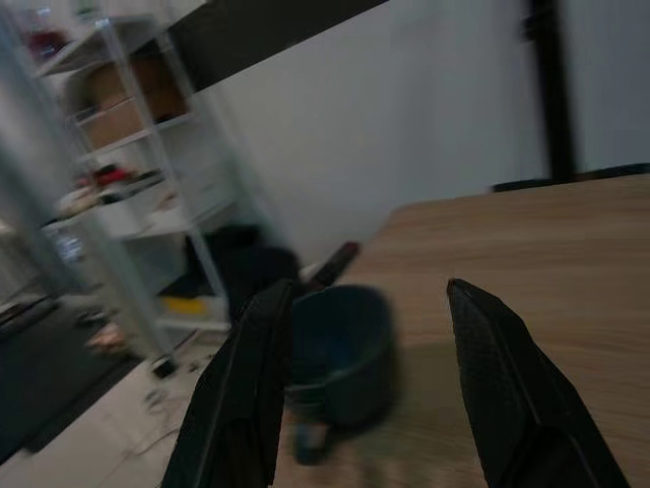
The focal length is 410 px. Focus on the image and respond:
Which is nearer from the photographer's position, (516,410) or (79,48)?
(516,410)

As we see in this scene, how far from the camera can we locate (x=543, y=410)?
0.215ft

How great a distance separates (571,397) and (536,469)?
0.043 ft

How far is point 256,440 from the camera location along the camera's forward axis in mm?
69

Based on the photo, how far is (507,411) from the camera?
0.235 feet

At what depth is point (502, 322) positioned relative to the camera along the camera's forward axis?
0.272 feet

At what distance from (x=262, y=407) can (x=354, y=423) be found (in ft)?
0.586

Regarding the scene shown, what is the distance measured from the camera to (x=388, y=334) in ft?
0.731

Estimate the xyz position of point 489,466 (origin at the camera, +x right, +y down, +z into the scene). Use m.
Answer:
(0.031, 0.044, 0.078)

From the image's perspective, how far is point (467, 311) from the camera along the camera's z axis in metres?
0.094

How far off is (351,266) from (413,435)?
0.764 ft

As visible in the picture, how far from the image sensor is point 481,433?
0.269 feet

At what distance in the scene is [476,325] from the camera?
0.088m

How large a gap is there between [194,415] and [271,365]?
16mm

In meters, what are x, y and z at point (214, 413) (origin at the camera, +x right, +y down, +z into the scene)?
(-0.018, 0.028, 0.065)

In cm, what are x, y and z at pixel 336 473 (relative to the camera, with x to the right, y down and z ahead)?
(0.6, 13.0, 22.5)

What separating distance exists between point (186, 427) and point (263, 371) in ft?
0.050

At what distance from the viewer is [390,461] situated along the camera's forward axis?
8.73 inches
